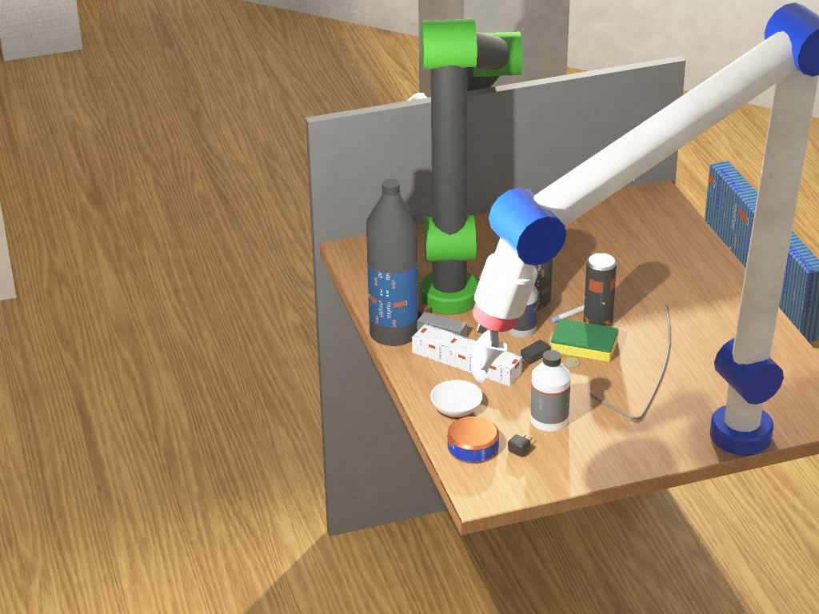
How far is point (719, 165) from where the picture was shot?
473.1 centimetres

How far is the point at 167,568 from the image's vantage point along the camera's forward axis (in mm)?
3821

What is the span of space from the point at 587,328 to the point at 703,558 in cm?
87.6

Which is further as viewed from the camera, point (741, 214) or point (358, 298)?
point (741, 214)

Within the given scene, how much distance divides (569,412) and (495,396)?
0.138 meters

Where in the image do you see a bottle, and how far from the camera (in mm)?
[392, 269], 3091 mm

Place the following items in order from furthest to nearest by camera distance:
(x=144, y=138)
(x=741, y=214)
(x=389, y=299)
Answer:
(x=144, y=138), (x=741, y=214), (x=389, y=299)

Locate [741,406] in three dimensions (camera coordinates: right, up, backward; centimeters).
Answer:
(53.6, -16.1, -289.5)

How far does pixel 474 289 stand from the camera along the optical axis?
3267mm

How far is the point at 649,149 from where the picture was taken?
2.488 m

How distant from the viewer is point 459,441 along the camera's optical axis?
2.911 metres

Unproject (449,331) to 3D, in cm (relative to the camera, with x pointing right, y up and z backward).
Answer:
(7.1, -4.3, -317.1)

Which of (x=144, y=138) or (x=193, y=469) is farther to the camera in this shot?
(x=144, y=138)

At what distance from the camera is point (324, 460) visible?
12.424ft

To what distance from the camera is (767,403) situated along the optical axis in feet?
9.971

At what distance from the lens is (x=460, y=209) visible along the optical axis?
10.390 ft

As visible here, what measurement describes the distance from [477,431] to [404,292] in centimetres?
32.2

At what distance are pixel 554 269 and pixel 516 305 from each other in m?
0.863
